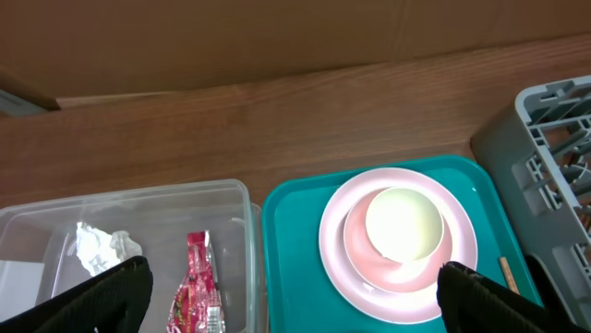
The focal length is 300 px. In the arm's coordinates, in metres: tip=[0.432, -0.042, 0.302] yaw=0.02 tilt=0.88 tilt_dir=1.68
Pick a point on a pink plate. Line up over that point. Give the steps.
Pink plate: at (404, 308)
Spot straight below the gripper: (322, 293)
Offset right in the picture ≈ 0.093 m
Offset up in the picture ≈ -0.016 m
Picture right, in the arm's axes = (cos(yaw), sin(yaw)) = (cos(0.02), sin(0.02)) = (1.000, 0.020)
Picture up, in the arm's axes = (-sin(yaw), cos(yaw)) = (-0.020, 1.000)
Move = offset right * picture right + offset up * picture up = 0.093 * (1.000, 0.020) + (-0.016) * (-0.020, 1.000) = (0.093, -0.014) m
Goal = tip + move = (0.432, -0.042) + (0.093, -0.014) = (0.525, -0.056) m
Distance to move = sqrt(0.093^2 + (-0.014)^2) = 0.094 m
Lined up before moving (within 0.02 m)? 0.094 >= 0.02, so no
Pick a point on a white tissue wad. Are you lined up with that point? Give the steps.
White tissue wad: at (103, 250)
Spot straight below the gripper: (322, 293)
Offset right in the picture ≈ -0.271 m
Offset up in the picture ≈ 0.046 m
Picture right, in the arm's axes = (cos(yaw), sin(yaw)) = (cos(0.02), sin(0.02)) = (1.000, 0.020)
Picture up, in the arm's axes = (-sin(yaw), cos(yaw)) = (-0.020, 1.000)
Move = offset right * picture right + offset up * picture up = -0.271 * (1.000, 0.020) + 0.046 * (-0.020, 1.000) = (-0.272, 0.041) m
Goal = tip + move = (0.432, -0.042) + (-0.272, 0.041) = (0.160, -0.001) m
Distance to move = sqrt((-0.272)^2 + 0.041^2) = 0.275 m
Lined up (within 0.02 m)? 0.275 >= 0.02, so no
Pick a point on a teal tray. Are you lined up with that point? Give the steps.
Teal tray: at (308, 306)
Spot straight below the gripper: (322, 293)
Offset right in the picture ≈ -0.017 m
Offset up in the picture ≈ -0.015 m
Picture right, in the arm's axes = (cos(yaw), sin(yaw)) = (cos(0.02), sin(0.02)) = (1.000, 0.020)
Picture up, in the arm's axes = (-sin(yaw), cos(yaw)) = (-0.020, 1.000)
Move = offset right * picture right + offset up * picture up = -0.017 * (1.000, 0.020) + (-0.015) * (-0.020, 1.000) = (-0.017, -0.015) m
Goal = tip + move = (0.432, -0.042) + (-0.017, -0.015) = (0.415, -0.057) m
Distance to move = sqrt((-0.017)^2 + (-0.015)^2) = 0.023 m
Lined up (within 0.02 m)? 0.023 >= 0.02, so no
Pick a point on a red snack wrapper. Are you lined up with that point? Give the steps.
Red snack wrapper: at (196, 315)
Spot straight below the gripper: (322, 293)
Offset right in the picture ≈ -0.152 m
Offset up in the picture ≈ -0.027 m
Picture right, in the arm's axes = (cos(yaw), sin(yaw)) = (cos(0.02), sin(0.02)) = (1.000, 0.020)
Picture up, in the arm's axes = (-sin(yaw), cos(yaw)) = (-0.020, 1.000)
Move = offset right * picture right + offset up * picture up = -0.152 * (1.000, 0.020) + (-0.027) * (-0.020, 1.000) = (-0.151, -0.030) m
Goal = tip + move = (0.432, -0.042) + (-0.151, -0.030) = (0.281, -0.072) m
Distance to move = sqrt((-0.151)^2 + (-0.030)^2) = 0.154 m
Lined up (within 0.02 m)? 0.154 >= 0.02, so no
